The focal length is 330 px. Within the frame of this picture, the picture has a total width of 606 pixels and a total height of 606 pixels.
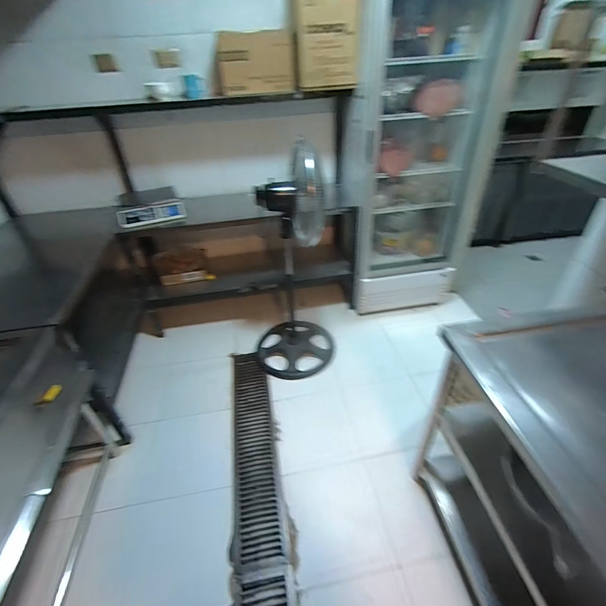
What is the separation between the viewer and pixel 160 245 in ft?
7.11

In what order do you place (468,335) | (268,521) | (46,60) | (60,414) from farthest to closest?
(46,60) > (268,521) > (60,414) > (468,335)

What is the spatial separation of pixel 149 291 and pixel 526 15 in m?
2.52

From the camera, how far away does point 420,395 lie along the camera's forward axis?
68.33 inches

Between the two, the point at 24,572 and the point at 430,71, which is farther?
the point at 430,71

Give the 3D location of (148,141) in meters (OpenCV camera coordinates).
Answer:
(-0.916, -0.960, 1.944)

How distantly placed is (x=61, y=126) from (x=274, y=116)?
1.23 m

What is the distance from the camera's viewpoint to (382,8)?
1340mm

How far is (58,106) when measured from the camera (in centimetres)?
176.7

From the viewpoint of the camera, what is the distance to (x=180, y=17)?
1750 mm

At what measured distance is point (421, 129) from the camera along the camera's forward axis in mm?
2086

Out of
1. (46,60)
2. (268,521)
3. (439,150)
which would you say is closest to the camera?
(268,521)

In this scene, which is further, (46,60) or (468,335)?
(46,60)

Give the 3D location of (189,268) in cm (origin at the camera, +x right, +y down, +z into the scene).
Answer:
(-75.9, -23.2, 218.0)

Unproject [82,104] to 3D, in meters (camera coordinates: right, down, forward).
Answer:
(-1.185, -1.065, 1.757)

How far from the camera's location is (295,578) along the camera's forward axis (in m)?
1.15

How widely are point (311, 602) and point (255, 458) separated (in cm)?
55.6

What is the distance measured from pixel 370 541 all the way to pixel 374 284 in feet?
4.52

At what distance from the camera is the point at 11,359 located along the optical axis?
1090mm

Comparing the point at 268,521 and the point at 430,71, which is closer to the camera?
the point at 268,521

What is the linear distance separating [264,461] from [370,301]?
1190 mm

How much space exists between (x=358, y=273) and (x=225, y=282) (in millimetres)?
888

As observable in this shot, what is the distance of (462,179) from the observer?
186.9cm
